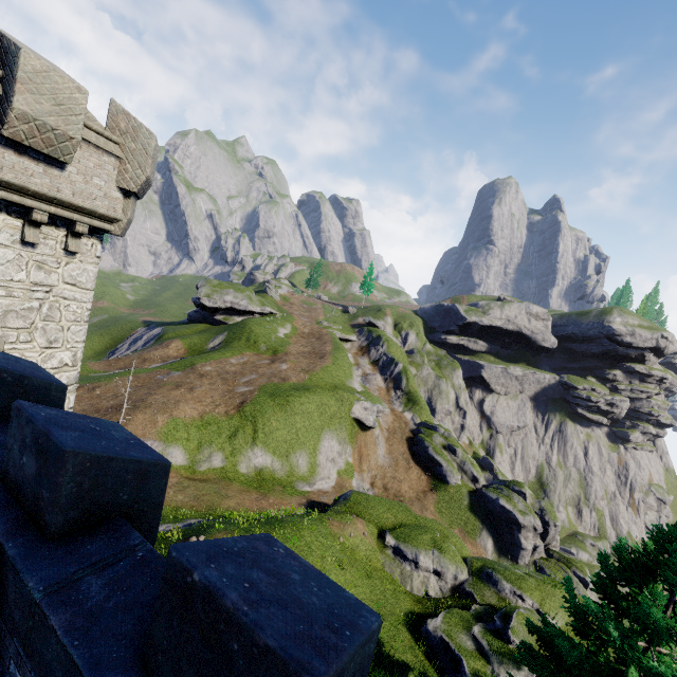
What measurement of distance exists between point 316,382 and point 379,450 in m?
10.1

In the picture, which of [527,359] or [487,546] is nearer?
[487,546]

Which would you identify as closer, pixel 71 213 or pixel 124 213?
pixel 71 213

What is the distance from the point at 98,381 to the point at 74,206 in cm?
2925

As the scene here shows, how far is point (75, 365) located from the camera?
1072cm

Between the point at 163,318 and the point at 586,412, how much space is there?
86753mm

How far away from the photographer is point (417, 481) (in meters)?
35.7

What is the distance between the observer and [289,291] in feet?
245

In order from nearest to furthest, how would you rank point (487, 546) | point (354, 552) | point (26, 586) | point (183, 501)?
1. point (26, 586)
2. point (354, 552)
3. point (183, 501)
4. point (487, 546)

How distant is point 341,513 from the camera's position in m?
22.0

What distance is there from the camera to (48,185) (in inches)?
332

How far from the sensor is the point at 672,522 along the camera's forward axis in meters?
62.0

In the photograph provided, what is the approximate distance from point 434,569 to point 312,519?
8286 mm

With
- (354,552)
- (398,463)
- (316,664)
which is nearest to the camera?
(316,664)

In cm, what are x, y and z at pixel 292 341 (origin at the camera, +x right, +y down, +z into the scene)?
(-674, 39, 4959)

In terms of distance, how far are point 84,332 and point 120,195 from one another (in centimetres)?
442

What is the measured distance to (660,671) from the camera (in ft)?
26.6

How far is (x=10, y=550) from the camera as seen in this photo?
3.14 meters

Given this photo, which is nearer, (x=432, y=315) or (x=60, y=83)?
(x=60, y=83)

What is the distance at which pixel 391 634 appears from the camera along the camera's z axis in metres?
16.2

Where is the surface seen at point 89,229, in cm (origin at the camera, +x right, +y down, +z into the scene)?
(-737, -324, 1001)

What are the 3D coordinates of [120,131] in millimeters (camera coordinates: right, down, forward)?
(-6251, -5918, 9688)

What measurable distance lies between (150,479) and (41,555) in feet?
3.67
